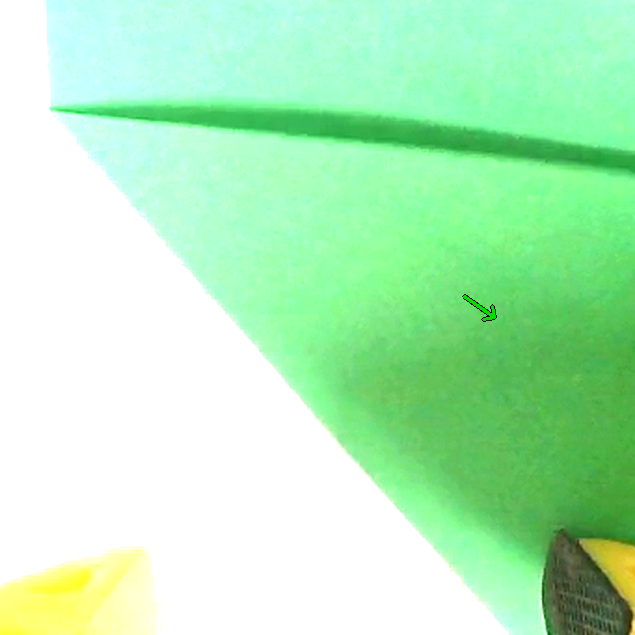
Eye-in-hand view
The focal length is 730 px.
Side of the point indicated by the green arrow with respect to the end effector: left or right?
Right
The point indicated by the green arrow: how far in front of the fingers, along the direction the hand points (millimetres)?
16 mm
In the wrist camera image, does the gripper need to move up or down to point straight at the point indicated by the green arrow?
Up
